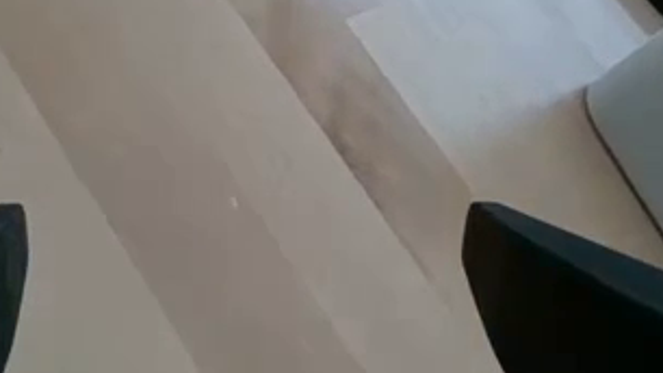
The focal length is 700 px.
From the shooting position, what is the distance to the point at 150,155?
8.65 inches

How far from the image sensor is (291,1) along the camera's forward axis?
286mm

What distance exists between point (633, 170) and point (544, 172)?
54 mm

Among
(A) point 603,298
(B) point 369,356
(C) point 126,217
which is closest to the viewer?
(A) point 603,298

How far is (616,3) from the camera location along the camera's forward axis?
43.8cm

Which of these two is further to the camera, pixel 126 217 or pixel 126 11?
pixel 126 11

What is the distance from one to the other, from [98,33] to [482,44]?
191mm

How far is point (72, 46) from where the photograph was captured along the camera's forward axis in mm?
218

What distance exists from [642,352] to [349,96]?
204 mm

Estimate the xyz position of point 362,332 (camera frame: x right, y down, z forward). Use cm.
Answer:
(0.8, 4.7, 23.9)

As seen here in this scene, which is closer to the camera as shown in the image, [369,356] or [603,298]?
[603,298]

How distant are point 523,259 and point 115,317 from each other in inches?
4.92

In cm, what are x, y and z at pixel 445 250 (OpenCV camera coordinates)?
(4.0, 2.3, 27.6)

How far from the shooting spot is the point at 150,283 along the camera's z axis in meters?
0.20

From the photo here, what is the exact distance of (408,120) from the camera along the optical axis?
0.969 ft

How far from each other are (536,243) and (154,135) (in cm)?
14.9

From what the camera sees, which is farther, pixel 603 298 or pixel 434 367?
pixel 434 367

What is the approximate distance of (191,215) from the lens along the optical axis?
219mm

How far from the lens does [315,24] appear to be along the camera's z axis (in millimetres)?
288

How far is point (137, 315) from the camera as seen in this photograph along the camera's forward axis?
0.20m

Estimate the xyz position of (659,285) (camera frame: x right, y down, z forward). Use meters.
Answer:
(0.035, 0.010, 0.087)

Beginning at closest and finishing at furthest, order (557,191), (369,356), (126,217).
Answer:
(126,217)
(369,356)
(557,191)

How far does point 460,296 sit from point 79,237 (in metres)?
0.14
